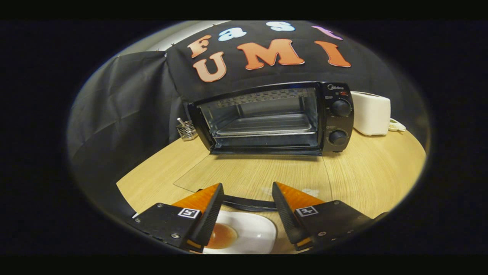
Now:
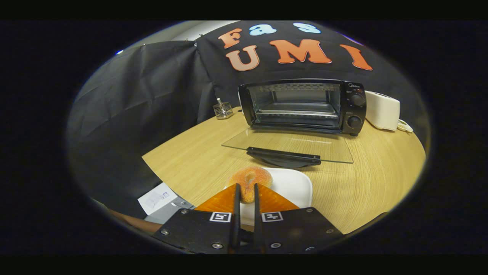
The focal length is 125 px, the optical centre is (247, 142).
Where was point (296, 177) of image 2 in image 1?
[260, 226]
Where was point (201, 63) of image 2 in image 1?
[169, 76]
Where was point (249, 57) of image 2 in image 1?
[215, 65]
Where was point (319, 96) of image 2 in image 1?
[292, 104]
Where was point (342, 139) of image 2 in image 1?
[323, 161]
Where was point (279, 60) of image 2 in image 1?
[247, 66]
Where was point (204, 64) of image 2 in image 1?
[172, 77]
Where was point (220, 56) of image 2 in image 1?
[187, 67]
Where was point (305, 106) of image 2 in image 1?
[273, 120]
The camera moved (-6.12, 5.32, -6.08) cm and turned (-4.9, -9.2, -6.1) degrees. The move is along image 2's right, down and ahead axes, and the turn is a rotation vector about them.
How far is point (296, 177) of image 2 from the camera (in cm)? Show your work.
In image 1: (260, 226)
Lens distortion: too large to triangulate
Depth by eye ≈ 20.2 cm
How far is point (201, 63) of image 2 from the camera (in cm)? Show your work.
In image 1: (169, 76)
Lens distortion: too large to triangulate
Depth by eye ≈ 98.7 cm
